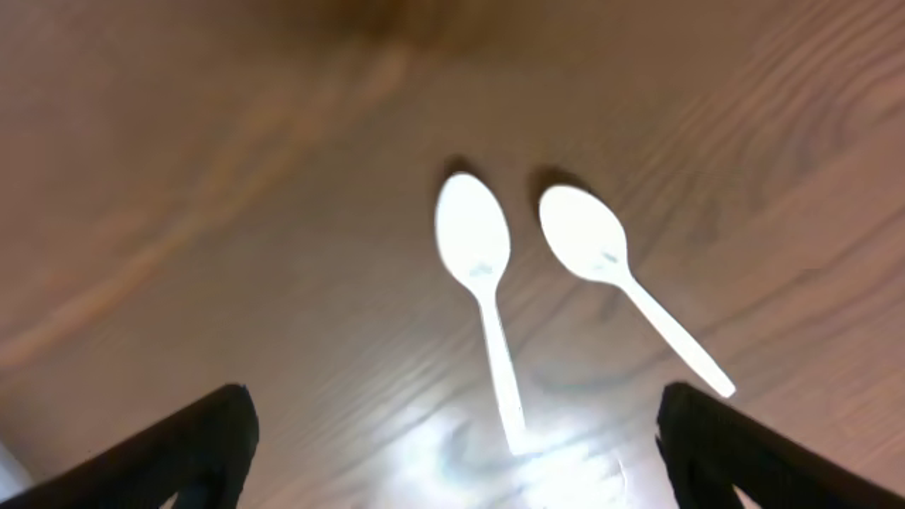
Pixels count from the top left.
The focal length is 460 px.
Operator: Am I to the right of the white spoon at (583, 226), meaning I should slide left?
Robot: no
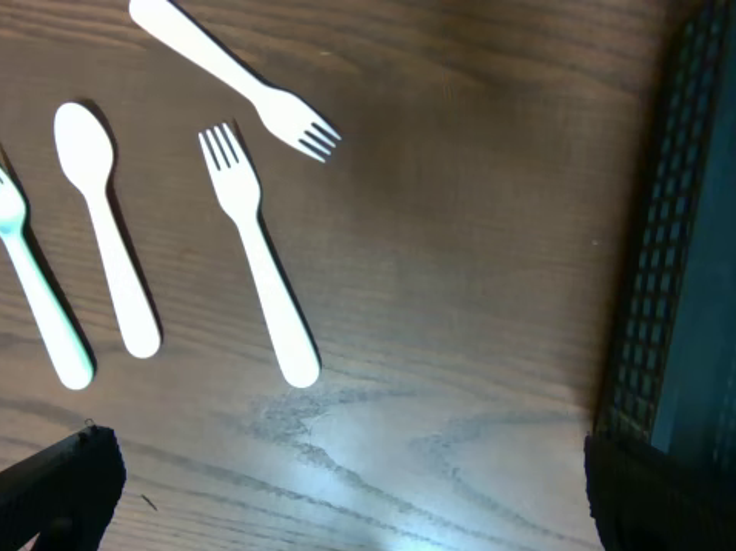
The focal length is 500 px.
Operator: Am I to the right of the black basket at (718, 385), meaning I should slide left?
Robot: no
